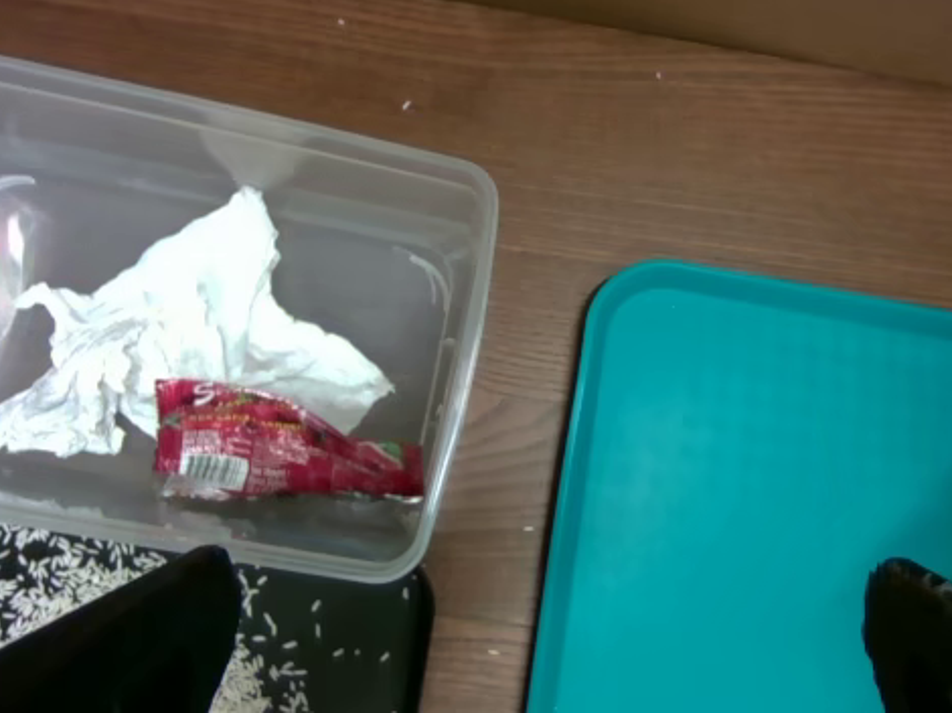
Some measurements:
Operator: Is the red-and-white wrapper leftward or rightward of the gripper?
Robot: left
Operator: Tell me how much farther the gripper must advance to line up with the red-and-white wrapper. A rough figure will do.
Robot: 0.20 m
